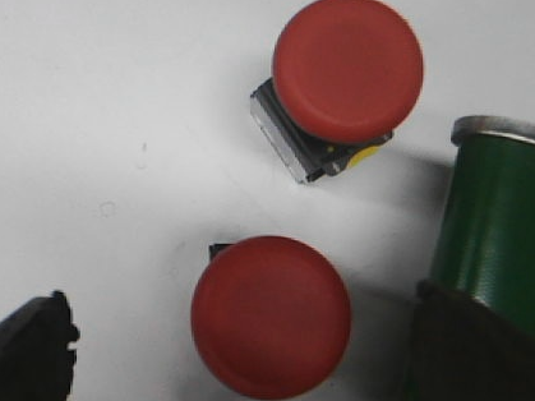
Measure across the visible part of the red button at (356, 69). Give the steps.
Real span ≈ 3.7 cm
Edges: (273, 69), (421, 69)
Span in the image = 421 - 273 = 148 px
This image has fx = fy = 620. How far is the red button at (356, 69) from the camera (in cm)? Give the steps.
Depth = focal length · real span / span in the image = 620 · 3.7 / 148 = 15.5 cm
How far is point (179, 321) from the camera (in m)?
0.221
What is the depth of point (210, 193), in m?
0.227
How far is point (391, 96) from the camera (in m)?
0.157
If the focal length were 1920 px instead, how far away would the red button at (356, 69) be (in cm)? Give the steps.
Depth = focal length · real span / span in the image = 1920 · 3.7 / 148 = 48.0 cm
